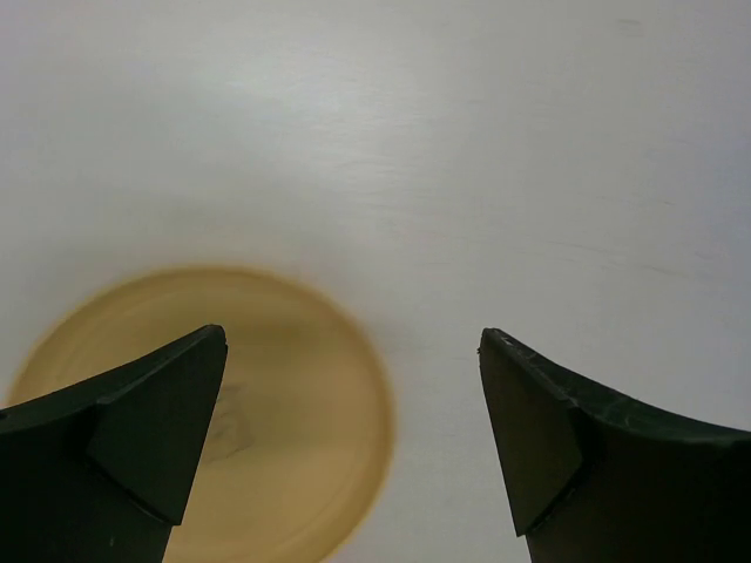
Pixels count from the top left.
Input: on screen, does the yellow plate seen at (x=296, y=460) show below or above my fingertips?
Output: In the shot, the yellow plate seen at (x=296, y=460) is below the fingertips.
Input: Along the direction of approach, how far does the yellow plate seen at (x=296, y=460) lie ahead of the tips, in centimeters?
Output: The gripper's remaining advance to be level with the yellow plate seen at (x=296, y=460) is 1.2 centimeters.
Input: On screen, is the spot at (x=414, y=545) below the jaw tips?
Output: Yes.
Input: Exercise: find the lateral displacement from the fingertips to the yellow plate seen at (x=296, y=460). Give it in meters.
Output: Relative to the jaws, the side-to-side position of the yellow plate seen at (x=296, y=460) is 0.037 meters to the left.
